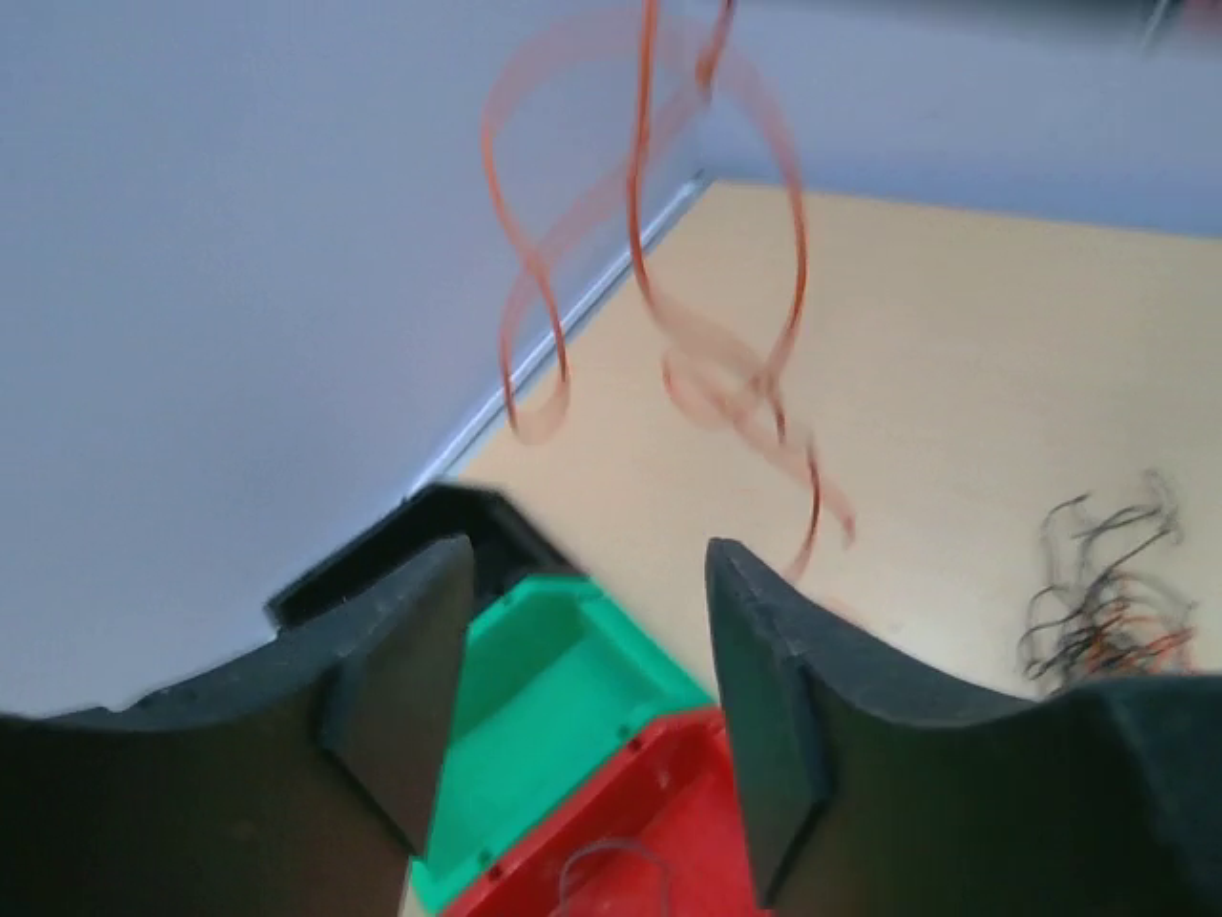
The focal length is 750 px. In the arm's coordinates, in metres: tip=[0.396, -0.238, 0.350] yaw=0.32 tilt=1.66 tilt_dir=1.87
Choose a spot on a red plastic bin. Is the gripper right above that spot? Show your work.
Red plastic bin: pixel (659, 797)
Going straight down, the gripper lands: below the picture
Error right in the picture ~ -0.046 m
Error up in the picture ~ 0.064 m
Picture right, in the arm's axes = (cos(yaw), sin(yaw)) = (cos(0.32), sin(0.32)) = (0.949, 0.315)
Picture up, in the arm's axes = (-sin(yaw), cos(yaw)) = (-0.315, 0.949)
Move = error right * picture right + error up * picture up = -0.046 * (0.949, 0.315) + 0.064 * (-0.315, 0.949) = (-0.064, 0.046) m
Goal = tip + move = (0.396, -0.238) + (-0.064, 0.046) = (0.332, -0.192) m
Distance to move = sqrt((-0.064)**2 + 0.046**2) = 0.079 m
Lined up (within 0.02 m)? 0.079 >= 0.02, so no
